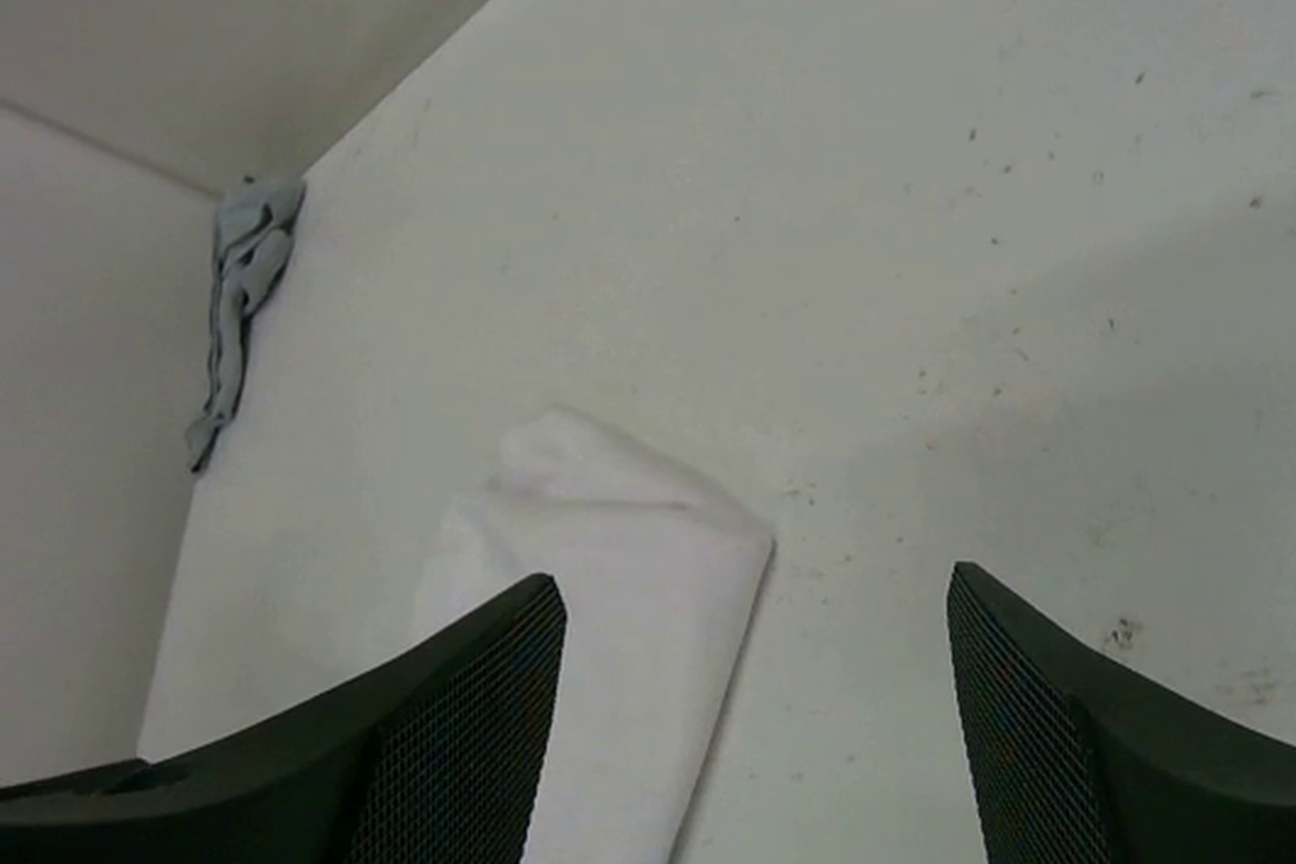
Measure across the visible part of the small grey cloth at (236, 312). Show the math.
Actual size ≈ 22.9 cm
Edges: (202, 470), (265, 179)
Size in the image = √((265 - 202)² + (470 - 179)²) = 298 px
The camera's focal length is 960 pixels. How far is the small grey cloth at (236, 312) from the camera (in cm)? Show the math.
Distance = focal length · actual size / size in the image = 960 · 22.9 / 298 = 73.8 cm
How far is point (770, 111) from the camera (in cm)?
37.1
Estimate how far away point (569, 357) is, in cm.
41.9
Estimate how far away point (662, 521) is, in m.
0.34
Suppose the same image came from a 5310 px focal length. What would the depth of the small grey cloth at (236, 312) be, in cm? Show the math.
Distance = focal length · actual size / size in the image = 5310 · 22.9 / 298 = 408.1 cm
